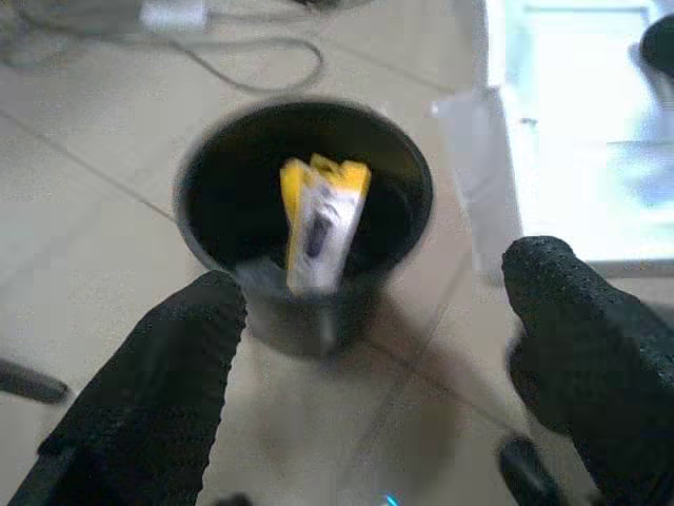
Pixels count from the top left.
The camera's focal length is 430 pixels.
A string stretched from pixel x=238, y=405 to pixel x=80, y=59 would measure 31.9 inches.
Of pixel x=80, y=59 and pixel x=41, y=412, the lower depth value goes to pixel x=41, y=412.
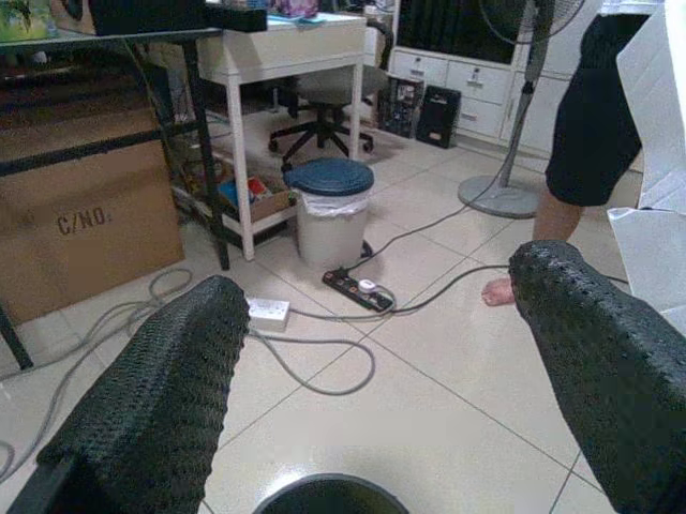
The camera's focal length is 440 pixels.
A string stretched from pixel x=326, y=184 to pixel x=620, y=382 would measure 48.4 inches.
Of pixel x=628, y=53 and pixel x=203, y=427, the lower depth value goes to pixel x=203, y=427.
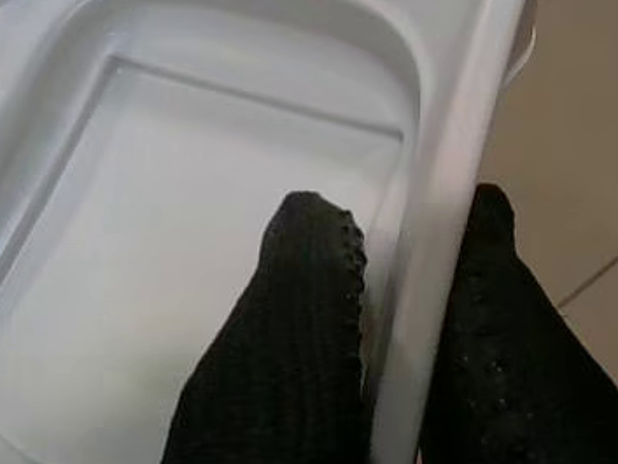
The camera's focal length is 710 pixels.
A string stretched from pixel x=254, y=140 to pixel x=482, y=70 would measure 2.1 inches.
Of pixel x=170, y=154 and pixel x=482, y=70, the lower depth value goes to pixel x=482, y=70.
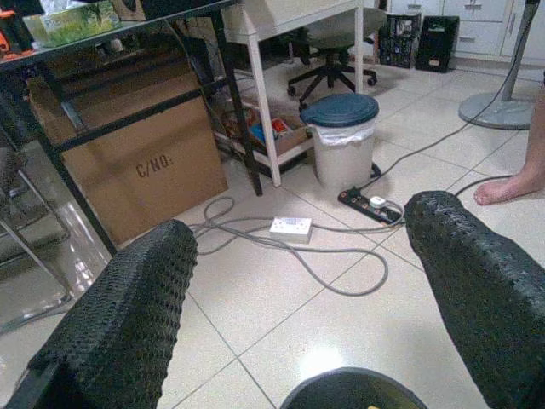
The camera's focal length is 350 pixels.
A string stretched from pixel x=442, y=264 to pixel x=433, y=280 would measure 0.3 inches.
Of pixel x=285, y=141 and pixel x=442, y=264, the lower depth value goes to pixel x=442, y=264.
